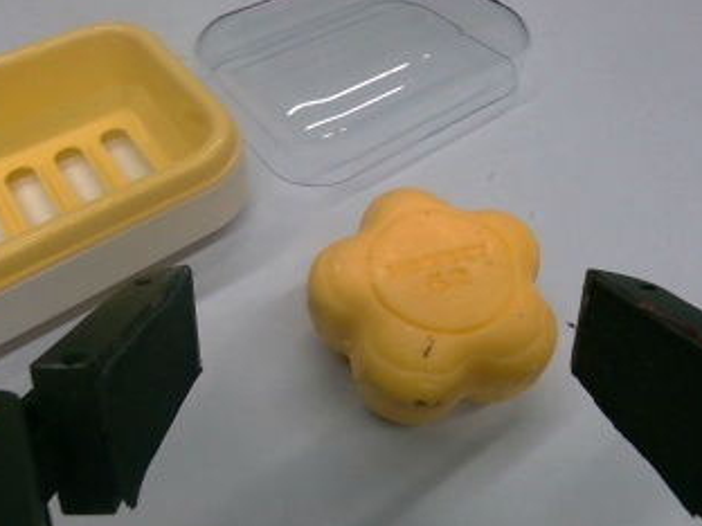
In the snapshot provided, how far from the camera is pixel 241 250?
16.5cm

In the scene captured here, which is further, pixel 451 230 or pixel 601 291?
pixel 451 230

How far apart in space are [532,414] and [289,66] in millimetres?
179

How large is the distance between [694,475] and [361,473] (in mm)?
78

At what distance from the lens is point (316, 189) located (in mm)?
183

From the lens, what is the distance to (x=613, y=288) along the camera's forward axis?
83 mm

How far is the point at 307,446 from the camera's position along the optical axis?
0.426ft

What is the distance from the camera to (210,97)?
0.155m

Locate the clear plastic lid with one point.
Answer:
(367,82)

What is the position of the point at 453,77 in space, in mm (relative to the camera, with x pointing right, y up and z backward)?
(47, 85, -225)

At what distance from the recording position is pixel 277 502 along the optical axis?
0.122m

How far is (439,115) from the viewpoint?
209 millimetres

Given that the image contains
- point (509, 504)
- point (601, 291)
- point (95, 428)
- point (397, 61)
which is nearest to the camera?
point (95, 428)

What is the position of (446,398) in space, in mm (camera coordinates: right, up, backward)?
(22, -31, -113)

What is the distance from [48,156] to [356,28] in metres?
0.156

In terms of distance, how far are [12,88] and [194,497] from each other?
0.153 metres

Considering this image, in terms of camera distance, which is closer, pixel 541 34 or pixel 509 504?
pixel 509 504

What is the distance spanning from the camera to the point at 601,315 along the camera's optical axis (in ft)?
0.279
